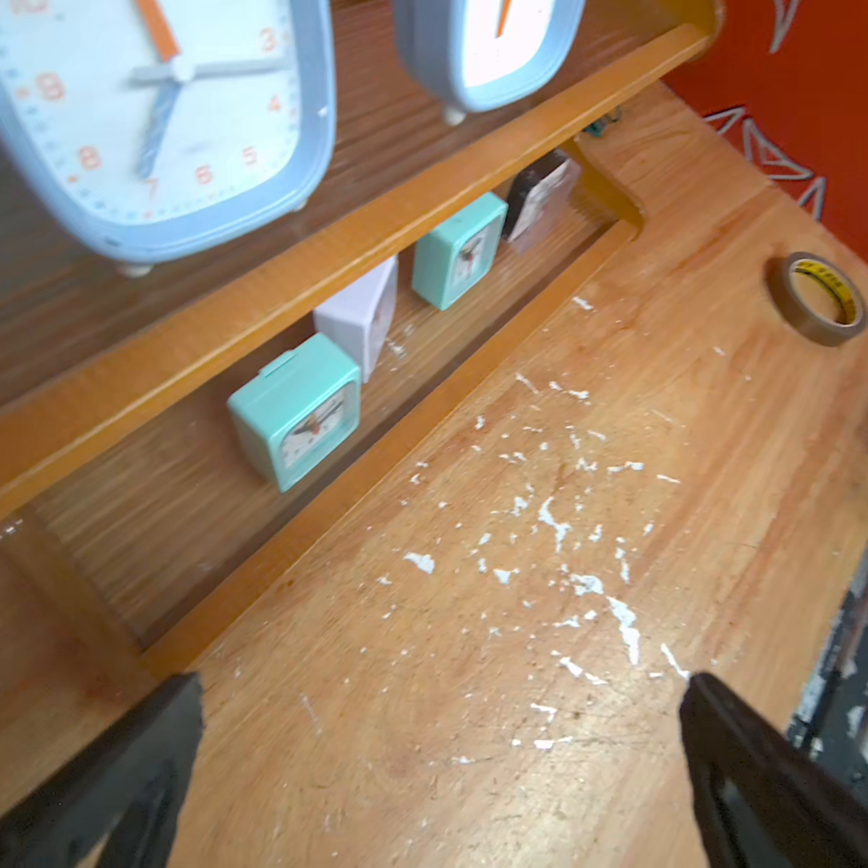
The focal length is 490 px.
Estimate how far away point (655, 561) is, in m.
0.335
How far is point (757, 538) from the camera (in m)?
0.365
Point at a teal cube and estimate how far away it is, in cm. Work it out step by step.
Location: (453, 254)
Edge pixels: (414, 290), (505, 212)
Size in the image = √((505 - 414)² + (290 - 212)²) = 120 px
True size ≈ 7.8 cm
Depth = focal length · true size / size in the image = 490 · 7.8 / 120 = 31.9 cm
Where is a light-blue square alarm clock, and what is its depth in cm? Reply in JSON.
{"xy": [155, 110], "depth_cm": 13.3}
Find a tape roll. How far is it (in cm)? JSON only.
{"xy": [830, 333], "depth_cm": 46.9}
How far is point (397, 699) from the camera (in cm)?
26.0
